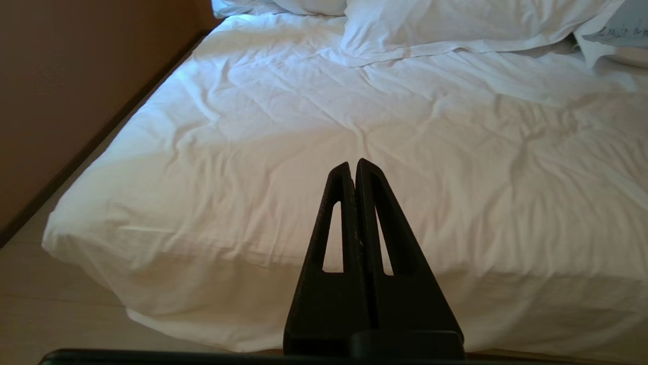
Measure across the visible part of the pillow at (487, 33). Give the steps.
True size ≈ 62.3 cm
Endpoints: (344, 33), (569, 33)
Size in the image = 569 − 344 = 225 px
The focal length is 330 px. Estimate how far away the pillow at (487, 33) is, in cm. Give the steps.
Distance = focal length × true size ÷ size in the image = 330 × 62.3 ÷ 225 = 91.4 cm
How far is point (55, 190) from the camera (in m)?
1.402
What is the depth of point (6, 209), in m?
1.210
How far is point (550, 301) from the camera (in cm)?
48.6
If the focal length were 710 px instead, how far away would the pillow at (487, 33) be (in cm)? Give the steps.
Distance = focal length × true size ÷ size in the image = 710 × 62.3 ÷ 225 = 196.6 cm
